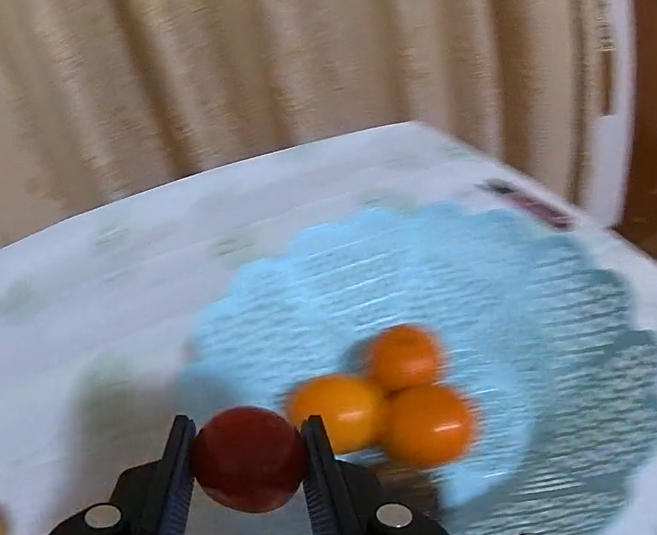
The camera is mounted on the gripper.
Operator: quick check: the dark red fruit @ (250, 459) or point (352, 365) closer to cam?
A: point (352, 365)
B: the dark red fruit @ (250, 459)
Robot: B
Operator: Would you say point (84, 258) is behind point (437, 153), depth-wise, from the camera's view?
A: Yes
B: No
Robot: B
Operator: What's the camera depth reading for point (125, 370)?
A: 5.3 inches
B: 2.6 inches
C: 1.3 inches
D: 10.8 inches
Robot: D
